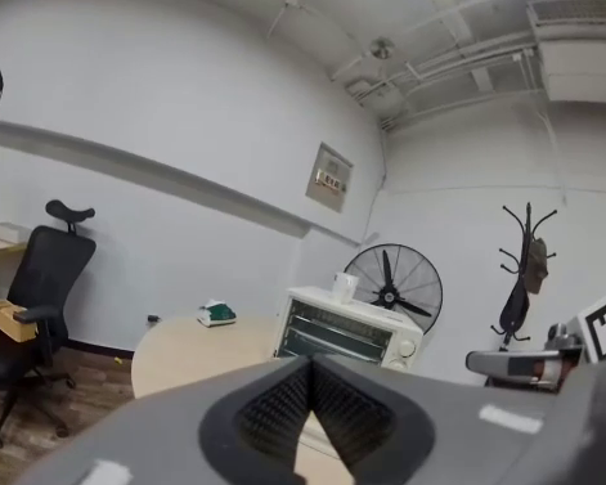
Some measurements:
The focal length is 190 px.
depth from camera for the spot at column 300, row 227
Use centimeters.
It's roughly 176.9 cm from the lens.
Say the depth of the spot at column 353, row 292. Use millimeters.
Close to 557 mm.
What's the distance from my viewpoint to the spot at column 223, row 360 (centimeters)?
Estimated at 49.9 cm.
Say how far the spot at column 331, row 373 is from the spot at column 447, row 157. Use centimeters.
Just about 219.6 cm.
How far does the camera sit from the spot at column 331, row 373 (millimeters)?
That's 86 mm.
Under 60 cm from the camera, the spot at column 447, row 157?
No
